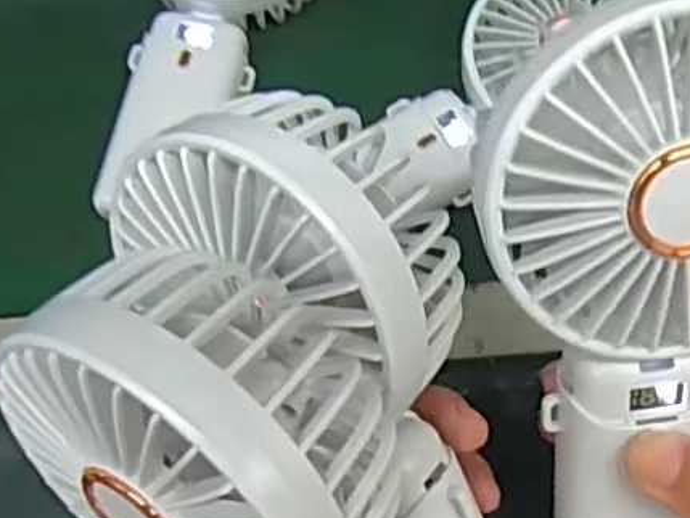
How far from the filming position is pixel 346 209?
0.197 m

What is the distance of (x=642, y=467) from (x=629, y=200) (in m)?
0.077

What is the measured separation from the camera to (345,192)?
0.654 feet

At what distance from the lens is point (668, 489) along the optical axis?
0.782 ft

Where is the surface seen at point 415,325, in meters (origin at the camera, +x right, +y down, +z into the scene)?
(0.016, 0.015, 0.207)

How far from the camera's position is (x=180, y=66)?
0.391 meters

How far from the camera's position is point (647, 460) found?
24.1 centimetres

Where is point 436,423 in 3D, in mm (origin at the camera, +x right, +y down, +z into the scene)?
(25, 44, 254)

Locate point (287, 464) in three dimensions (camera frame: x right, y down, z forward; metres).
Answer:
(-0.010, 0.036, 0.170)

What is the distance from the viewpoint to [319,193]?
196 mm

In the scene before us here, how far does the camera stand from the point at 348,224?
19.6 centimetres

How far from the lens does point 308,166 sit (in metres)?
0.199

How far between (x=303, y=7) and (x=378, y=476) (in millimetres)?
288

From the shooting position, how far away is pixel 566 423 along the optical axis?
0.257 metres

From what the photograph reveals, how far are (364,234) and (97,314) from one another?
5.6 centimetres
